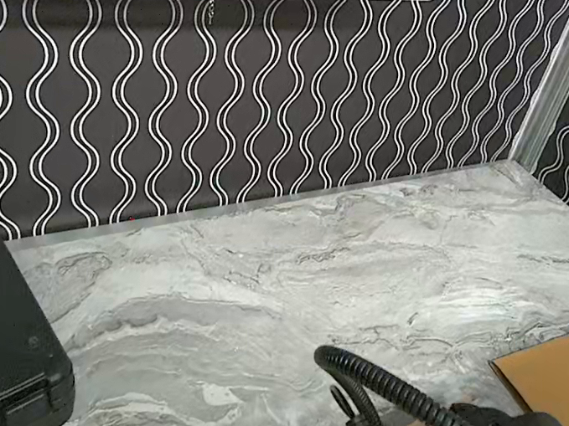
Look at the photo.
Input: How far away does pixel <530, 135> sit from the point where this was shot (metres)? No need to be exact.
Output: 0.99 m
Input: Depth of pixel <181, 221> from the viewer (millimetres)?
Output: 681 mm
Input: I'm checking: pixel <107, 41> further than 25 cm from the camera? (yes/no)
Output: yes
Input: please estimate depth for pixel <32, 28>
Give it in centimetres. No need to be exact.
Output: 52 cm
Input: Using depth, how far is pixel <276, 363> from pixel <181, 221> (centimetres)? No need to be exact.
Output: 21 cm
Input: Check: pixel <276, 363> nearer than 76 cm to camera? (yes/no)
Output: yes
